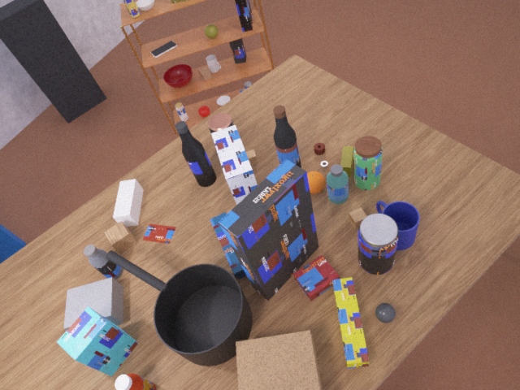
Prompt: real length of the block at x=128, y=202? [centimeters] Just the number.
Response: 13.5

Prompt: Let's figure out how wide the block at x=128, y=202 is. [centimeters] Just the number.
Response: 6.8

